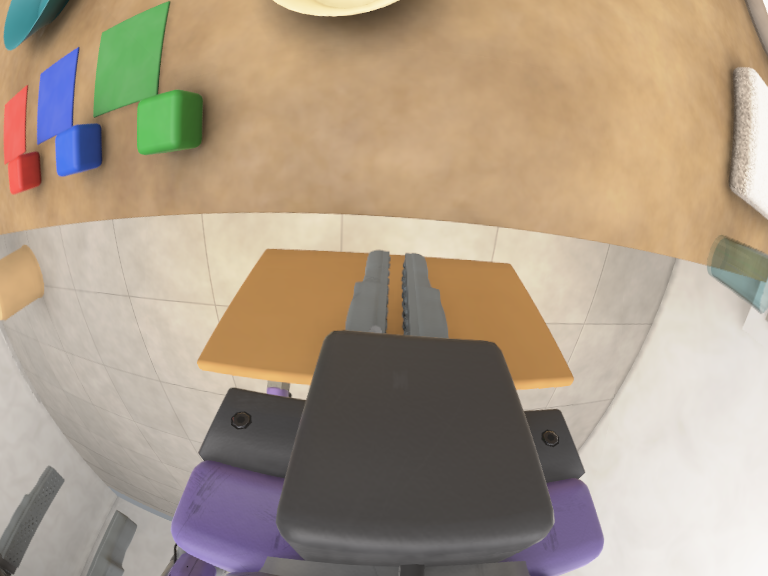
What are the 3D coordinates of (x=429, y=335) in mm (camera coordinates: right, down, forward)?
(15, 16, 102)

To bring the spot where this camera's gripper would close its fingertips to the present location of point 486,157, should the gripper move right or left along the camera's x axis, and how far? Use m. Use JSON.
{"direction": "right", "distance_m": 0.080}

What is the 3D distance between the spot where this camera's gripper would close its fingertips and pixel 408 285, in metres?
0.04

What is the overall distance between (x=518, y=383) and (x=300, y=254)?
18.9 centimetres

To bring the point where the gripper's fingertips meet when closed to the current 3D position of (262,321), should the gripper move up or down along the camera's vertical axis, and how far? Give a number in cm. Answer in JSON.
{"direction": "down", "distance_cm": 3.3}

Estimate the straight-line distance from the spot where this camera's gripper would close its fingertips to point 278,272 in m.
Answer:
0.10

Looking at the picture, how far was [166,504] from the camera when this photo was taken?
2566 millimetres

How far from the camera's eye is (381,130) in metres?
0.22

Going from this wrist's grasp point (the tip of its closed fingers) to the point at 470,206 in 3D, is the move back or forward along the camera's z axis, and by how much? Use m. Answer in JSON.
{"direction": "forward", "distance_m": 0.082}

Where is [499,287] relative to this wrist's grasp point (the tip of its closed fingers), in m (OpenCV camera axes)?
(0.082, 0.012, 0.055)

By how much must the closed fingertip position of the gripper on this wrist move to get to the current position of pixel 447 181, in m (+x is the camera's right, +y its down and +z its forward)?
(0.047, -0.077, 0.073)

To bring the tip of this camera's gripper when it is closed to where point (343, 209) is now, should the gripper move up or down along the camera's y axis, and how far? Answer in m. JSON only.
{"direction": "up", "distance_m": 0.054}

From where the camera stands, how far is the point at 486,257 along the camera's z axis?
3.823ft

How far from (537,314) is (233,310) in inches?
8.21

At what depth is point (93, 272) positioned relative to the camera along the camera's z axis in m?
1.18

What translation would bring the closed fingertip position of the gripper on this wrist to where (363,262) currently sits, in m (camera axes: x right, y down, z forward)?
(-0.023, -0.008, 0.072)

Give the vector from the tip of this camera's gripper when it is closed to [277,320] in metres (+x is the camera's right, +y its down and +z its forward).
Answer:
(-0.072, 0.032, 0.010)

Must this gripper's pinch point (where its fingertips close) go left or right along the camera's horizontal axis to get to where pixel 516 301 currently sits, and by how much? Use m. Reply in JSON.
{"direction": "right", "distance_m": 0.091}

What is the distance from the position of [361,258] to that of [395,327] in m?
0.08

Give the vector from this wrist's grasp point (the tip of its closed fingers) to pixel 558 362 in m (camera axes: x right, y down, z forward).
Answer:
(0.099, 0.058, -0.008)
